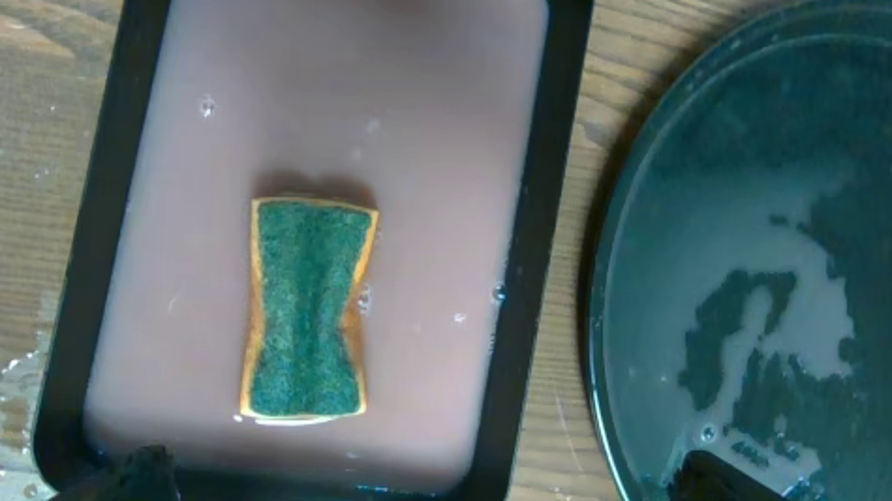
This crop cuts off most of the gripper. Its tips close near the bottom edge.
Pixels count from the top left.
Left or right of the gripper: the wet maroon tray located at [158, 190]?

Left.

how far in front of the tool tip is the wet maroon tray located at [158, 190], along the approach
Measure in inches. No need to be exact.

Approximately 7 in.

